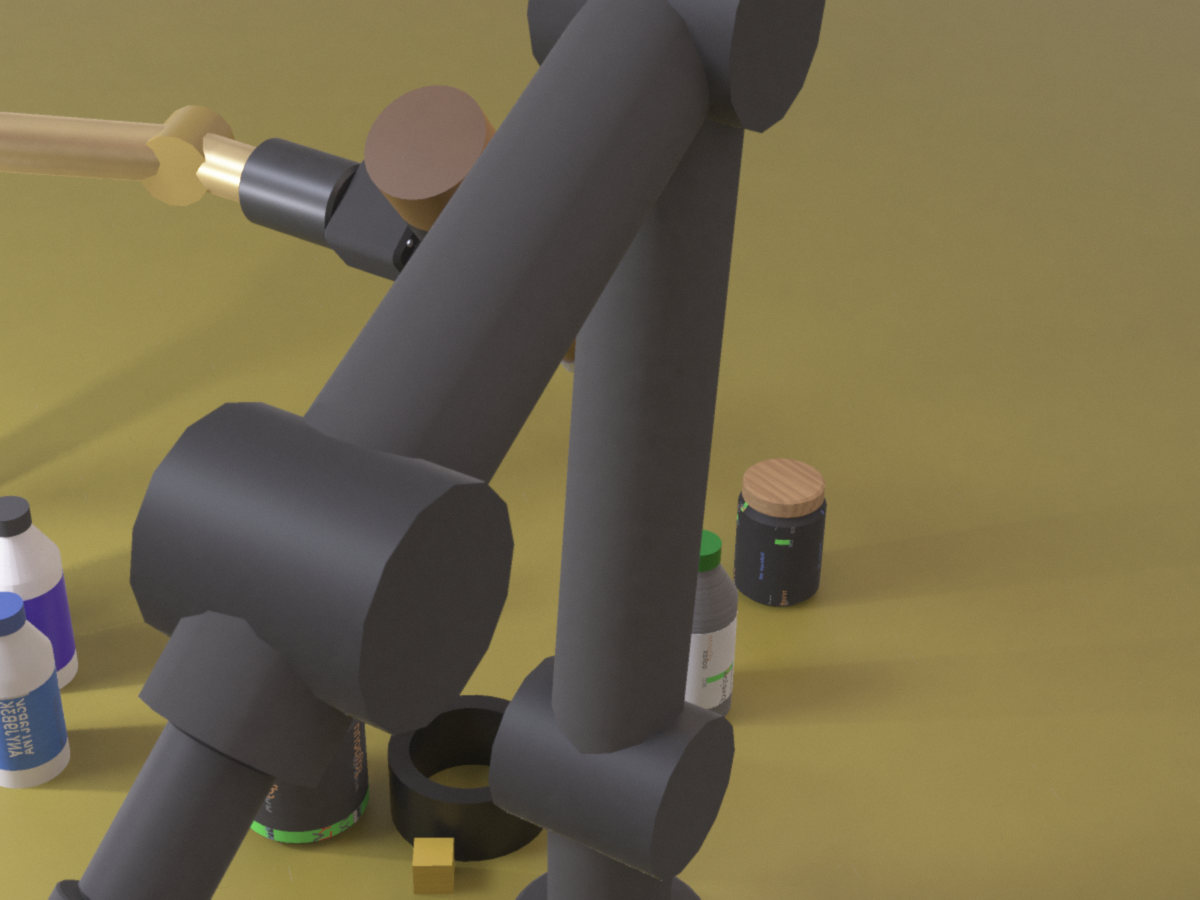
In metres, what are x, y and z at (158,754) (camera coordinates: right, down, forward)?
(-0.151, 0.104, 0.665)

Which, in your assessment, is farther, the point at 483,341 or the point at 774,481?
the point at 774,481

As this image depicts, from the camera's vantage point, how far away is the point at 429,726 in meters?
1.239

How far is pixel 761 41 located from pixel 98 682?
74.2cm

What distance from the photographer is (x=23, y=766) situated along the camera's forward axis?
123.7cm

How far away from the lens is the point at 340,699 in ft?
2.117

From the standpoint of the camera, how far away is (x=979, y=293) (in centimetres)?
184.6

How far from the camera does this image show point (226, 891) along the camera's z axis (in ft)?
3.846

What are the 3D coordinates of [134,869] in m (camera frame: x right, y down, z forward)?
(-0.157, 0.141, 0.653)

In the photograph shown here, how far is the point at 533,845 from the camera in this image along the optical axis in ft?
3.967

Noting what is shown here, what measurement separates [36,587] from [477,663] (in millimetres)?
668

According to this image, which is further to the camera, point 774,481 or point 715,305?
point 774,481

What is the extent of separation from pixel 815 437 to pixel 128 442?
1.867 feet

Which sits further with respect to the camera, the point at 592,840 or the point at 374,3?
the point at 374,3

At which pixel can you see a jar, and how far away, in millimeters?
[780,532], 1379 millimeters

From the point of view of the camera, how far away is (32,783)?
49.08 inches

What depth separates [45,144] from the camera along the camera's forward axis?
1.314m

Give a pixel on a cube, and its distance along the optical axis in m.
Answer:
[433, 866], 1.160 m

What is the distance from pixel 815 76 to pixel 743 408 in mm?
782
